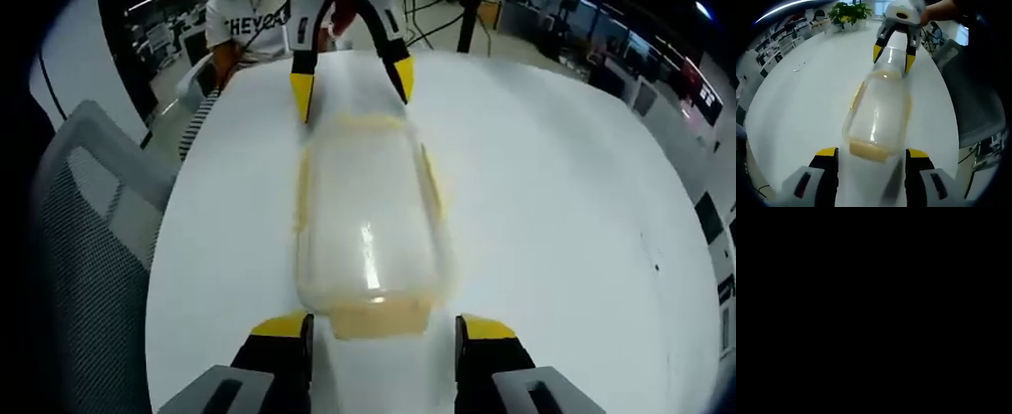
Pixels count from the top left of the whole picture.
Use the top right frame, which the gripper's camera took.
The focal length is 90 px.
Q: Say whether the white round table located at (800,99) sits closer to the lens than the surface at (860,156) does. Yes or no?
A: no
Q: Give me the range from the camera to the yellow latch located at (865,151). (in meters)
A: 0.138
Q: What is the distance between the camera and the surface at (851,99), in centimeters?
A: 19.4
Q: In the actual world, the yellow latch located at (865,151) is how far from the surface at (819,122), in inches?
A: 4.3
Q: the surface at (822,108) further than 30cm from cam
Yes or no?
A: no
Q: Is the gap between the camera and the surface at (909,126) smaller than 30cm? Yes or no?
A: yes
